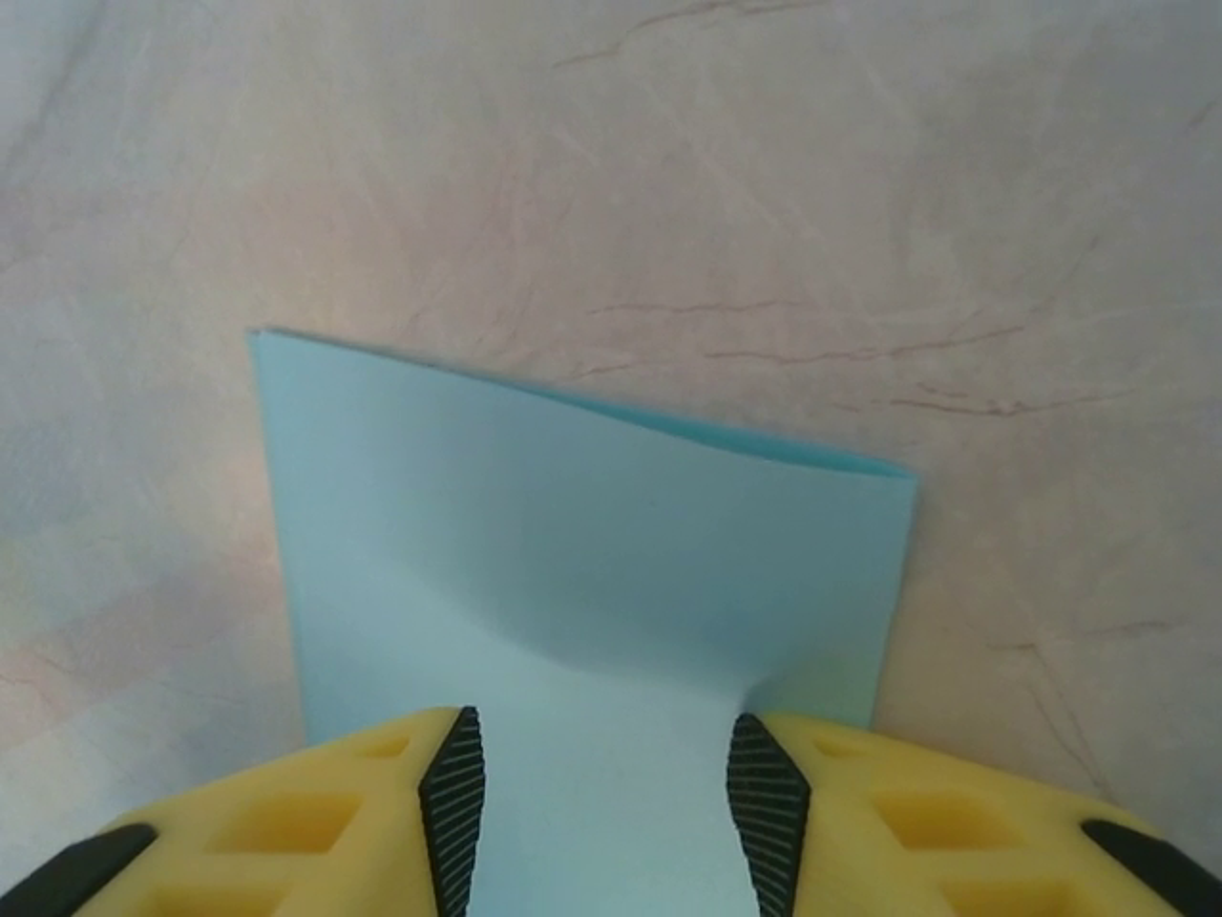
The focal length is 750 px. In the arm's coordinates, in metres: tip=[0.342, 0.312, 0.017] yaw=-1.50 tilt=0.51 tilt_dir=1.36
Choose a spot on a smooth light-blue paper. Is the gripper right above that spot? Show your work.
Smooth light-blue paper: pixel (613, 577)
Where the gripper would land: (640, 711)
Offset right in the picture ≈ -0.004 m
Offset up in the picture ≈ 0.019 m
Picture right, in the arm's axes = (cos(yaw), sin(yaw)) = (cos(-1.50), sin(-1.50)) = (0.071, -0.997)
Picture up, in the arm's axes = (-sin(yaw), cos(yaw)) = (0.997, 0.071)
Move = offset right × picture right + offset up × picture up = -0.004 × (0.071, -0.997) + 0.019 × (0.997, 0.071) = (0.019, 0.005) m
New position = tip + move = (0.342, 0.312) + (0.019, 0.005) = (0.361, 0.317) m
Distance to move = √(0.019² + 0.005²) = 0.01965 m
Lined up (within 0.02 m)? 0.01965 < 0.02, so yes
